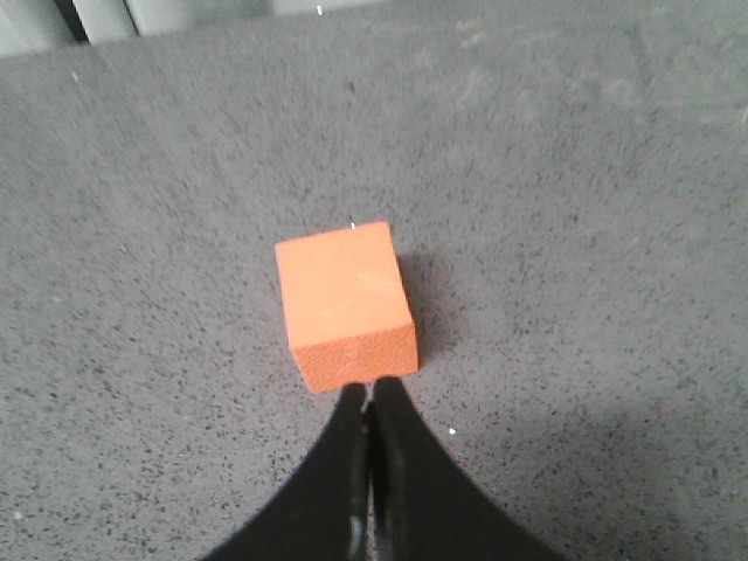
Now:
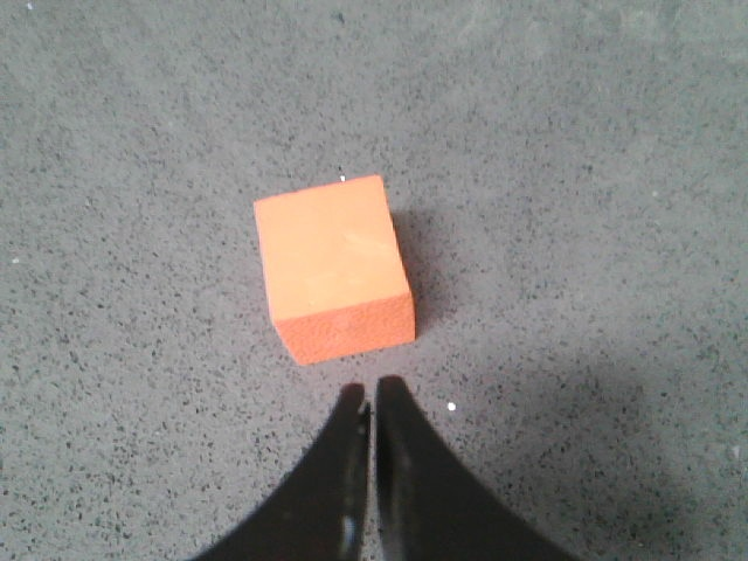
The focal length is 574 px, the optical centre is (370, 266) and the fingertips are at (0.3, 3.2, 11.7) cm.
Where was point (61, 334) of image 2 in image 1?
[96, 365]
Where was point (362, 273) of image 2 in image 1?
[371, 306]
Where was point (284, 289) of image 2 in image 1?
[301, 319]
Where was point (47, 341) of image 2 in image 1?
[83, 371]
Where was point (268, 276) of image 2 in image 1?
[287, 309]
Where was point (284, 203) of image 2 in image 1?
[302, 246]
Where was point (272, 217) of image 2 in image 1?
[291, 258]
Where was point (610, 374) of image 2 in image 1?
[597, 402]
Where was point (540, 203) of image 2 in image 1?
[531, 249]
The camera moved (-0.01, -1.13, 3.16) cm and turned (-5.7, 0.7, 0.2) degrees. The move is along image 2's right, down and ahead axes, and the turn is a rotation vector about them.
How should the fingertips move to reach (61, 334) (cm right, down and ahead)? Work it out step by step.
In image 1: (96, 365)
Lens distortion: small
Corrected for the turn = (96, 365) rotated by (5.7, -0.7, -0.2) degrees = (91, 308)
Shift in x = 91 − 61 = 30 px
Pixels from centre = 91 − 370 = -279 px
Depth = (focal length × move right − pixels from centre × move ahead) / shift = (574 × (-0.01) − (-279) × 3.16) / 30 = (-5.74 − (-881.64)) / 30 = 875.9 / 30 = 29.2 cm
Right of the camera ≈ -15.5 cm
Down from the camera ≈ 3.4 cm
From the fingertips = (right, down, depth) − fingertips = (-15.5, 3.4, 29.2) − (0.3, 3.2, 11.7) = (-15.8, 0.2, 17.5) cm
Between the fingers? no
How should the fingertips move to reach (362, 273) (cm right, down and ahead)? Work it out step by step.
In image 1: (371, 306)
Lens distortion: small
Corrected for the turn = (371, 306) rotated by (5.7, -0.7, -0.2) degrees = (364, 249)
Shift in y = 249 − 273 = -24 px
Pixels from centre = 249 − 266 = -17 px
Depth = (focal length × move down − pixels from centre × move ahead) / shift = (574 × (-1.13) − (-17) × 3.16) / (-24) = (-648.62 − (-53.72)) / (-24) = -594.9 / (-24) = 24.8 cm
Right of the camera = (x − centre x) × depth / focal length = (362 − 370) × 24.8 / 574 = -0.3 cm
Down from the camera = (y − centre y) × depth / focal length = (273 − 266) × 24.8 / 574 = 0.3 cm
From the fingertips = (right, down, depth) − fingertips = (-0.3, 0.3, 24.8) − (0.3, 3.2, 11.7) = (-0.6, -2.9, 13.1) cm
Between the fingers? no
